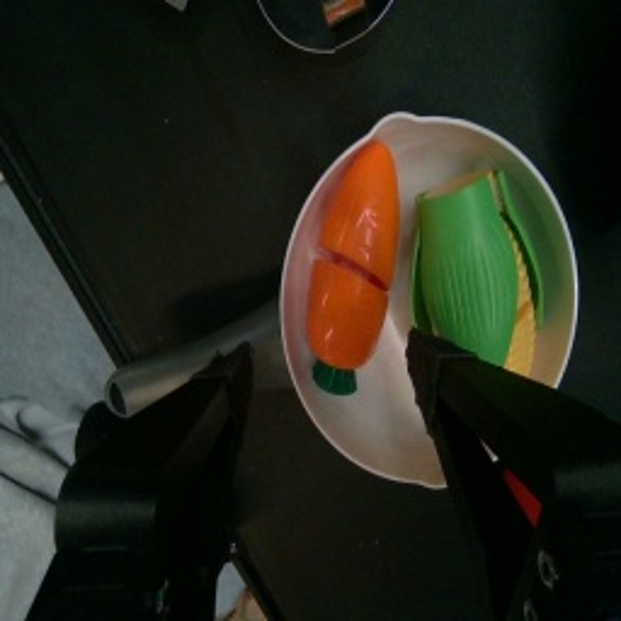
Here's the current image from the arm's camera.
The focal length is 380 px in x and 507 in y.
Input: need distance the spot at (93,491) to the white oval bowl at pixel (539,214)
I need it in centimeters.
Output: Roughly 15.4 cm in a straight line.
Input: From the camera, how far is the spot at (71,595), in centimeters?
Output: The camera is 6.6 cm from the spot at (71,595).
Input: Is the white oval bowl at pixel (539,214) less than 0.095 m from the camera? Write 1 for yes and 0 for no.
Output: 0
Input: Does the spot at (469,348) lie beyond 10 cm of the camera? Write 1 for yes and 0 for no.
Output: 1
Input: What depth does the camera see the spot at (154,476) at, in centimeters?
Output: Depth: 7.3 cm.
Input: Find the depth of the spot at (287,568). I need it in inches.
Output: Its depth is about 10.0 in.
